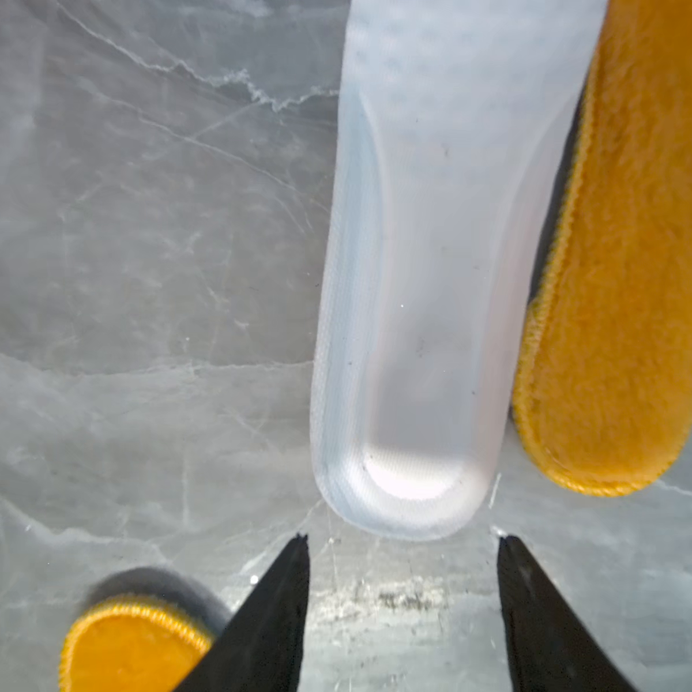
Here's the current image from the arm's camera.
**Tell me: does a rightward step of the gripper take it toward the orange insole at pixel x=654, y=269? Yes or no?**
yes

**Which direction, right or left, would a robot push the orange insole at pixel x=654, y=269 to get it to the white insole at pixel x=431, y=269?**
left

